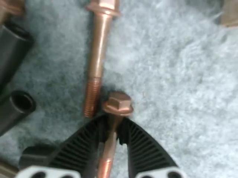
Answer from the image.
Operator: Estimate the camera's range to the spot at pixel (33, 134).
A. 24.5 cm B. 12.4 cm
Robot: B. 12.4 cm
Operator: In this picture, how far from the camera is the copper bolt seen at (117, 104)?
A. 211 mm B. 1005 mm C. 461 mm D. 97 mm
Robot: D. 97 mm
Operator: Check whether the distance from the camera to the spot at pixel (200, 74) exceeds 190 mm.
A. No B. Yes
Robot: A. No
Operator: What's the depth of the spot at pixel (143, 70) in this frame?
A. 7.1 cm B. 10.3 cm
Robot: B. 10.3 cm
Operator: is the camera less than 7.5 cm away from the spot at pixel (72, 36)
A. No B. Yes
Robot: A. No
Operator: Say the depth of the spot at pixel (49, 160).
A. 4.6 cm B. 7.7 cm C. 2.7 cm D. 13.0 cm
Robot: B. 7.7 cm
